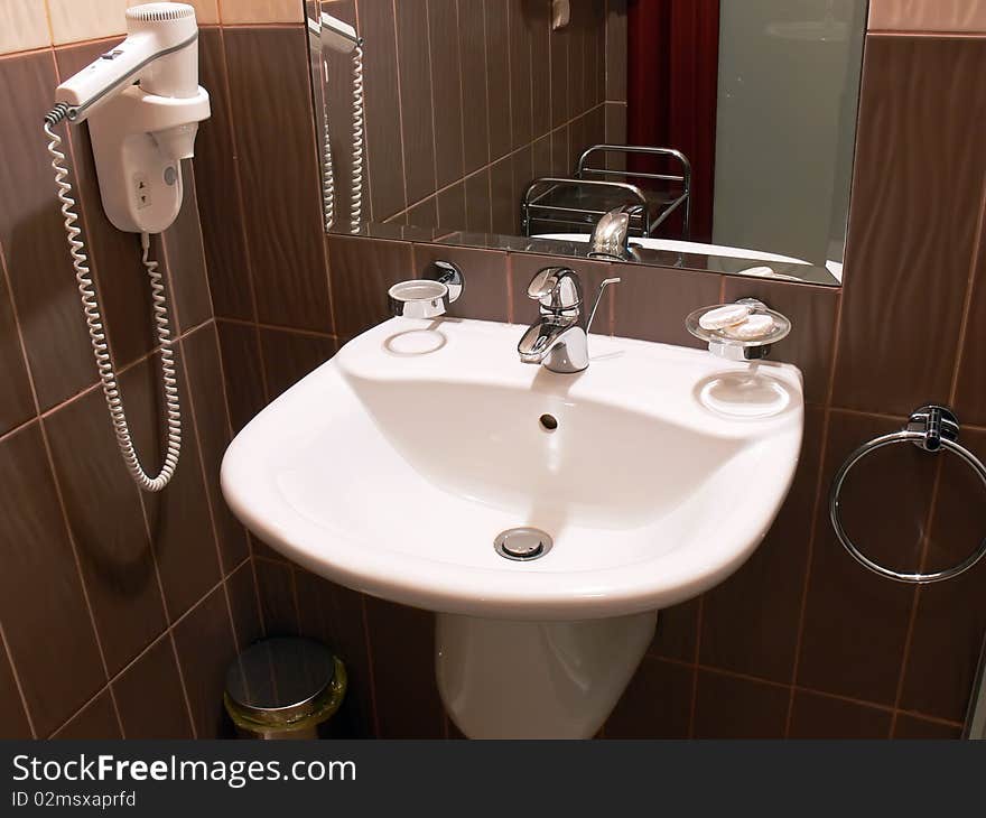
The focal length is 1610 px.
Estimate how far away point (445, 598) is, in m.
1.420
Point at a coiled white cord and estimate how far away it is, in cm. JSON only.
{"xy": [99, 330], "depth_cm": 176.7}
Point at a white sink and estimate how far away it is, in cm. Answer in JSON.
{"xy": [495, 466], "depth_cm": 174.4}
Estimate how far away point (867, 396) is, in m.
1.689
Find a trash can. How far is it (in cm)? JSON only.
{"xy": [284, 689], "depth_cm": 207.7}
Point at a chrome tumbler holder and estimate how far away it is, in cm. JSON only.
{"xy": [427, 291], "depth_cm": 179.7}
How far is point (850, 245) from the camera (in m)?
1.635
